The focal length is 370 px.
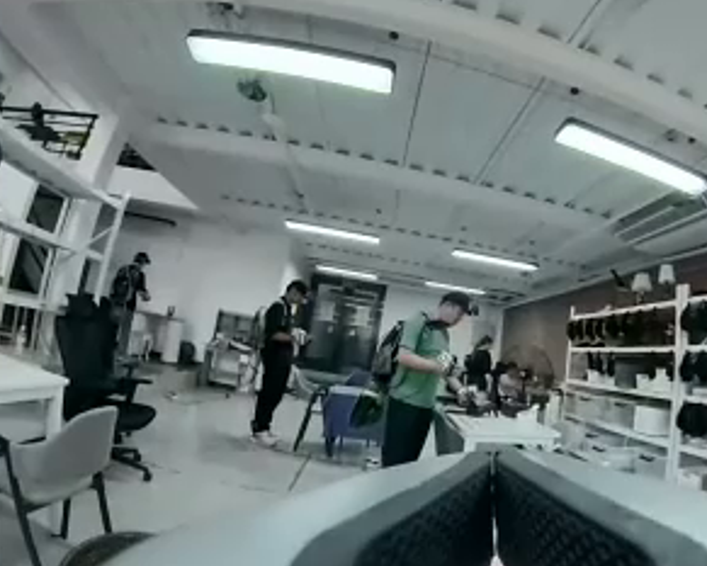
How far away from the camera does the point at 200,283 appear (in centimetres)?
532.5

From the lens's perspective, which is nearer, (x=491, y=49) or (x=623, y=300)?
(x=491, y=49)

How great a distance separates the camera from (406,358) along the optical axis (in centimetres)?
226.8

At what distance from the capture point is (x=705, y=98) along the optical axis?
1.33 meters

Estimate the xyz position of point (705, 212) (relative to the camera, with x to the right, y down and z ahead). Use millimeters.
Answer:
(2802, -596, 2006)

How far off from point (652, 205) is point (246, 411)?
17.151 ft

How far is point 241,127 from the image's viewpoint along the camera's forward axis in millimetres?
3406

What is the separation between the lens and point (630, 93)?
1.44m

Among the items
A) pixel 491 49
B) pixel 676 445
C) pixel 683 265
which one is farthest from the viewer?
pixel 683 265

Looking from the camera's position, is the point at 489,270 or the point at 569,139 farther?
the point at 489,270

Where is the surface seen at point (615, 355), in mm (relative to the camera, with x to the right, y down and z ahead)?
(2744, 839, 3174)

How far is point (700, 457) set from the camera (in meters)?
1.90

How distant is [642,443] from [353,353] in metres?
3.73

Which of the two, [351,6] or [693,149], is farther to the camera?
[693,149]

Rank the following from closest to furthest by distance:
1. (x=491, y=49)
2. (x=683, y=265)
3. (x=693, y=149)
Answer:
1. (x=491, y=49)
2. (x=693, y=149)
3. (x=683, y=265)

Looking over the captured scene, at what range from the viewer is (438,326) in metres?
2.36

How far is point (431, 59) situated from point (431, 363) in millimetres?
1879

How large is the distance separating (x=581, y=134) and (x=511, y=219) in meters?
2.30

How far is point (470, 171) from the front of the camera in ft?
10.42

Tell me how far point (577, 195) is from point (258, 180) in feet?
11.70

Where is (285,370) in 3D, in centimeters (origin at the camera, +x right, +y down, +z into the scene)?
(-68.3, 84.9, 370.6)

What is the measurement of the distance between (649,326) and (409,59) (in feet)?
10.46

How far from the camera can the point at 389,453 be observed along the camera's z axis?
2359mm
